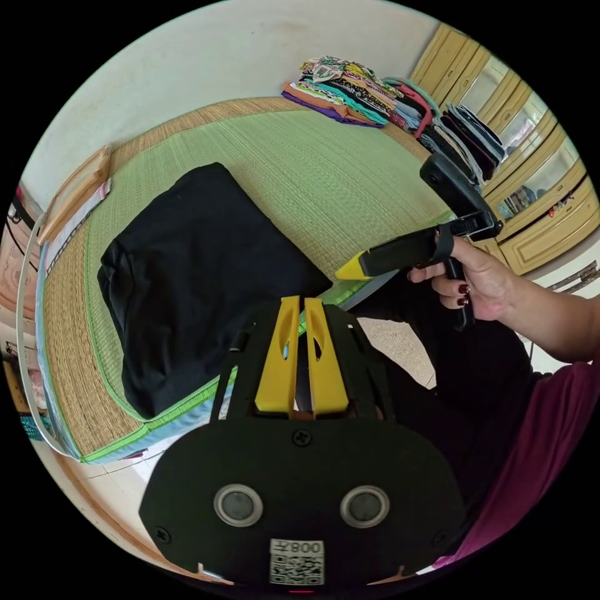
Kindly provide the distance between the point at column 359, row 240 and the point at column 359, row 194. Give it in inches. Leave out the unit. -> 7.0
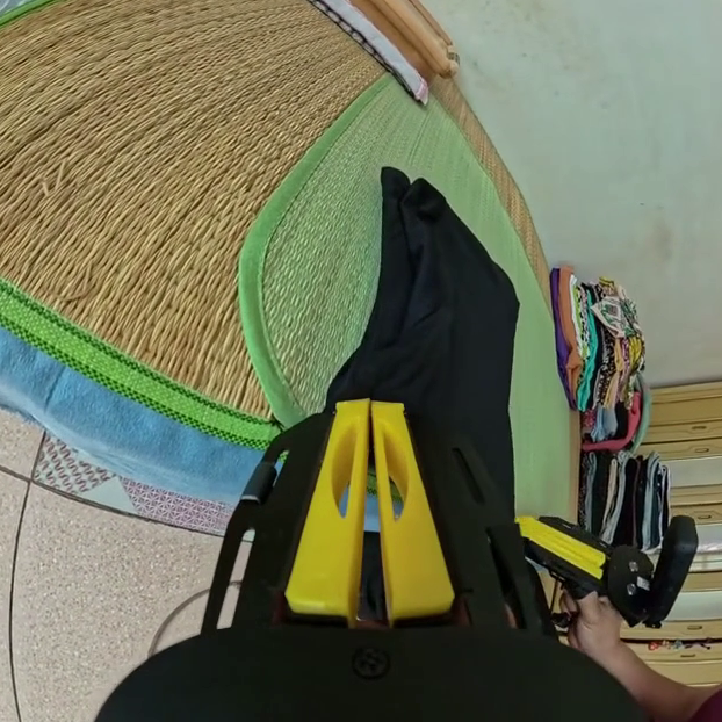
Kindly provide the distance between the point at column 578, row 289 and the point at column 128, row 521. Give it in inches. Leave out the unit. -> 81.2
